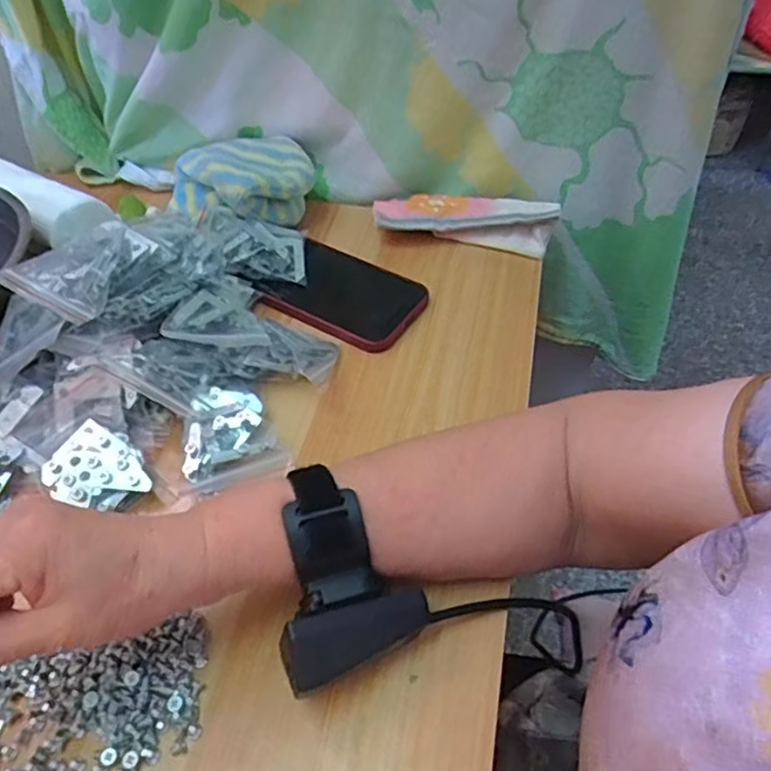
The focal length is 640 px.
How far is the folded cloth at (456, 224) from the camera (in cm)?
53.2
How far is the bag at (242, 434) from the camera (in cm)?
40.2
